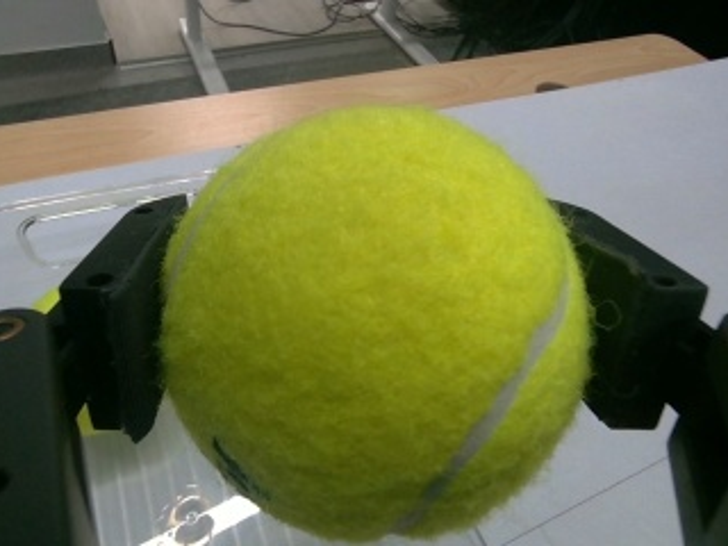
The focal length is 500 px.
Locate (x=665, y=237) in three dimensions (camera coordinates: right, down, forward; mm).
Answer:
(216, -25, 373)

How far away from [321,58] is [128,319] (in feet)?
6.329

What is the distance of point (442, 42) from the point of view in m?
2.043

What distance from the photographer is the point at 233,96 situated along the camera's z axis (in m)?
0.442

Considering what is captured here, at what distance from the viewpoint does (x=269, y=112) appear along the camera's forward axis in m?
0.436

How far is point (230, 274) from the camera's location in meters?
0.053

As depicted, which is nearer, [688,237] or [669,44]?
[688,237]

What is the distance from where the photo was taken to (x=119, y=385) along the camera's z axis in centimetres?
7.4

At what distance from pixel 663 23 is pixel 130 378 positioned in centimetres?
168.1

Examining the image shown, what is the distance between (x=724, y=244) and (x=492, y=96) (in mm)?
243

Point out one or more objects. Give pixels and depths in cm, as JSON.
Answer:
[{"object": "ball", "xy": [369, 317], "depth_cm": 4.9}]

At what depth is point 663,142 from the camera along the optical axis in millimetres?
458

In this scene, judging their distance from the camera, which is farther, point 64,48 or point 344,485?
point 64,48

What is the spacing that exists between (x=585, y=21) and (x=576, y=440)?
5.268 feet

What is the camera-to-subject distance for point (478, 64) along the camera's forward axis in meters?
0.548

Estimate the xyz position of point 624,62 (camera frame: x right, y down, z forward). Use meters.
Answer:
(0.302, -0.246, 0.600)

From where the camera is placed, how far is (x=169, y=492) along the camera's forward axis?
8.03 inches

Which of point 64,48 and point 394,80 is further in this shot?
point 64,48
